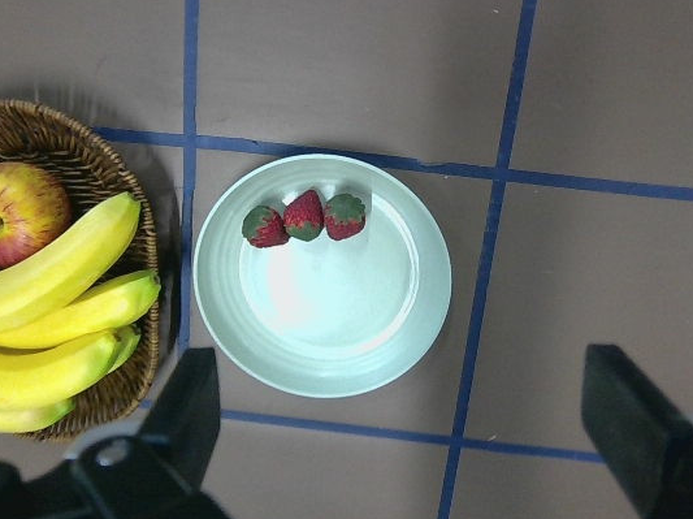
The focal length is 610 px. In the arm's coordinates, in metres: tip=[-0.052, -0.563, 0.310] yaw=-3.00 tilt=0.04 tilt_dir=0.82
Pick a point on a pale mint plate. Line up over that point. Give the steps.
Pale mint plate: at (324, 318)
Where the gripper would land: (393, 165)
Error right in the image: about -0.057 m
Error up in the image: about -0.123 m
Image right, in the arm's axes = (cos(yaw), sin(yaw)) = (cos(-3.00), sin(-3.00)) = (-0.990, -0.141)
Image up, in the arm's axes = (-sin(yaw), cos(yaw)) = (0.141, -0.990)
Move = error right * image right + error up * image up = -0.057 * (-0.990, -0.141) + (-0.123) * (0.141, -0.990) = (0.039, 0.130) m
New position = tip + move = (-0.052, -0.563) + (0.039, 0.130) = (-0.013, -0.433) m
Length of the move = sqrt(0.039^2 + 0.130^2) = 0.136 m
Already lined up (within 0.02 m)? 0.136 >= 0.02, so no
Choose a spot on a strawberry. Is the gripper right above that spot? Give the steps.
Strawberry: at (303, 213)
Where the gripper would land: (393, 165)
Error right in the image: about -0.066 m
Error up in the image: about -0.030 m
Image right, in the arm's axes = (cos(yaw), sin(yaw)) = (cos(-3.00), sin(-3.00)) = (-0.990, -0.141)
Image up, in the arm's axes = (-sin(yaw), cos(yaw)) = (0.141, -0.990)
Move = error right * image right + error up * image up = -0.066 * (-0.990, -0.141) + (-0.030) * (0.141, -0.990) = (0.061, 0.039) m
New position = tip + move = (-0.052, -0.563) + (0.061, 0.039) = (0.009, -0.524) m
Length of the move = sqrt(0.061^2 + 0.039^2) = 0.072 m
Lined up (within 0.02 m)? 0.072 >= 0.02, so no
